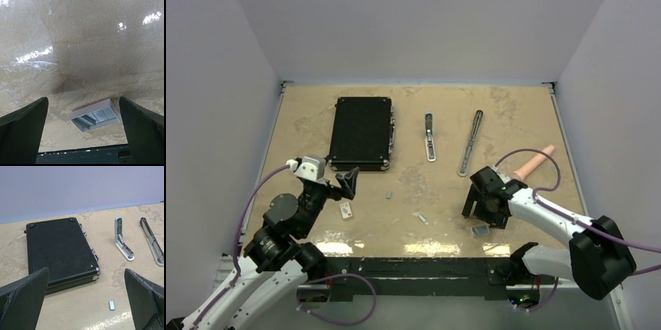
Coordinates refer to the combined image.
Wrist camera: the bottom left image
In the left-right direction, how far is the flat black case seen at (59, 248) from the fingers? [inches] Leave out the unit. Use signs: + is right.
-4.2

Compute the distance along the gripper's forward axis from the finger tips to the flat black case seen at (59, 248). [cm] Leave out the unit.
22.2

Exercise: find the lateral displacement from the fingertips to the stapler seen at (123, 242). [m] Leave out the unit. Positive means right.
0.128

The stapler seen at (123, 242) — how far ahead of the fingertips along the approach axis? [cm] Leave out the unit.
29.6

